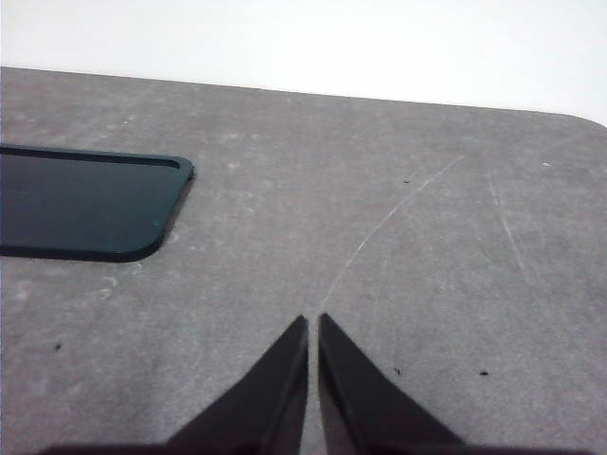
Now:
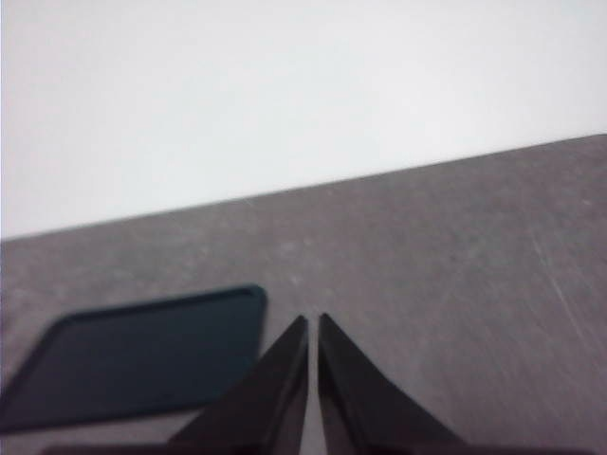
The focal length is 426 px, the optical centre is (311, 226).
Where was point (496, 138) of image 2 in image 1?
[471, 89]
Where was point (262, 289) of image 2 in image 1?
[191, 164]
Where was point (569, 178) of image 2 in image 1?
[532, 141]
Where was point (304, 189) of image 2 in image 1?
[261, 90]
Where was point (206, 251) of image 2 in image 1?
[133, 119]
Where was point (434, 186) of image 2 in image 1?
[400, 119]
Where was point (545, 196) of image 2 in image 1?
[507, 151]
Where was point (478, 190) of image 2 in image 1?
[443, 131]
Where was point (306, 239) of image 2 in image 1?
[253, 133]
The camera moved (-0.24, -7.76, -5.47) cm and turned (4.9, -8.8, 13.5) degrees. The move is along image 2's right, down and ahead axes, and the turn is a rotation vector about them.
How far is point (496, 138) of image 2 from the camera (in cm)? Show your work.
Same point in image 1: (471, 89)
Lens distortion: small
Corrected for the turn = (471, 89) rotated by (-4.9, 8.8, -13.5) degrees = (510, 78)
Parallax in y = 78 − 138 = -60 px
Pixels from centre = 78 − 226 = -148 px
Depth = (focal length × move down − pixels from centre × move ahead) / parallax = (426 × (-7.76) − (-148) × (-5.47)) / (-60) = (-3305.76 − 809.56) / (-60) = -4115.32 / (-60) = 68.6 cm
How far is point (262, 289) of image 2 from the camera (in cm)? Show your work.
Same point in image 1: (191, 164)
Lens distortion: small
Corrected for the turn = (191, 164) rotated by (-4.9, 8.8, -13.5) degrees = (253, 223)
Parallax in y = 223 − 289 = -66 px
Pixels from centre = 223 − 226 = -3 px
Depth = (focal length × move down − pixels from centre × move ahead) / parallax = (426 × (-7.76) − (-3) × (-5.47)) / (-66) = (-3305.76 − 16.41) / (-66) = -3322.17 / (-66) = 50.3 cm
